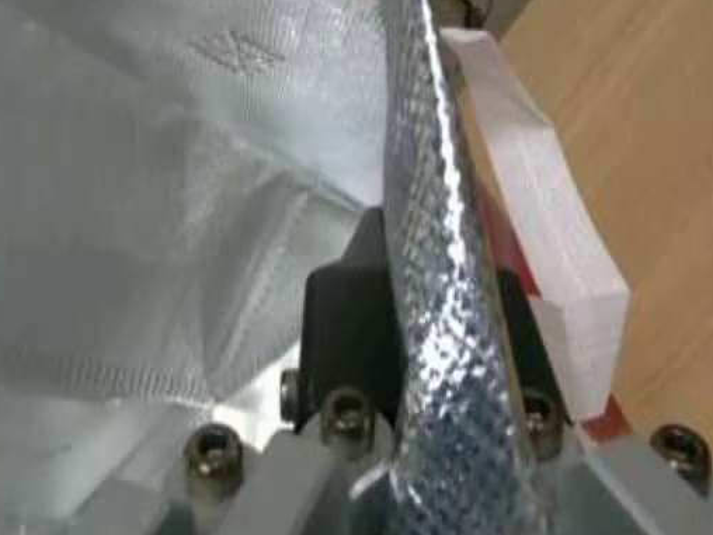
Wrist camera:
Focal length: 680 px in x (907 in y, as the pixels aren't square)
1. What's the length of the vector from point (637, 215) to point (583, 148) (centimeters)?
7.9
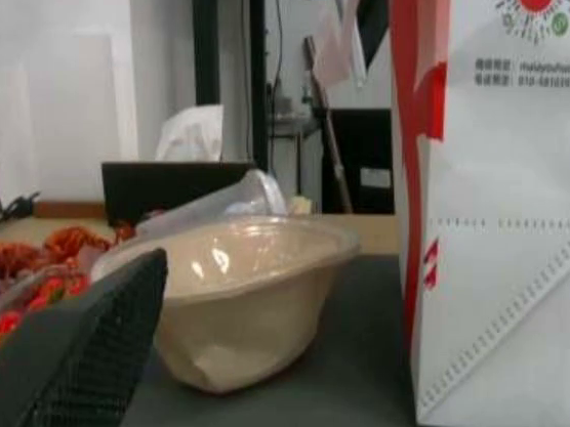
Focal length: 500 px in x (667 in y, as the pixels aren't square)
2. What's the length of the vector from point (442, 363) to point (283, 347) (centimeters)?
10.5
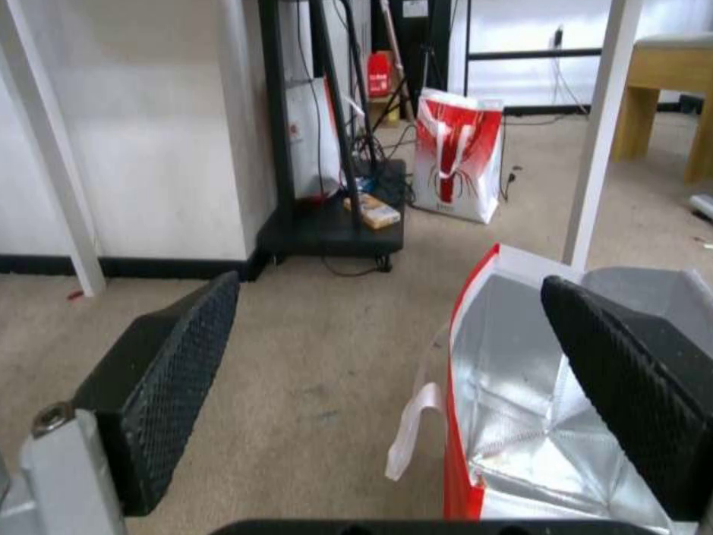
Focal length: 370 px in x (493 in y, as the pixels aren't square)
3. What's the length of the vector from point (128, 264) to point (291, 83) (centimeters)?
60.4
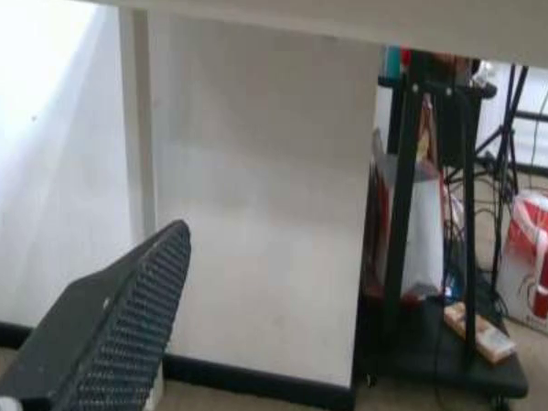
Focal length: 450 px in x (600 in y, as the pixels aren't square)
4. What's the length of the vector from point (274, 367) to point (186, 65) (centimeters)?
52.7
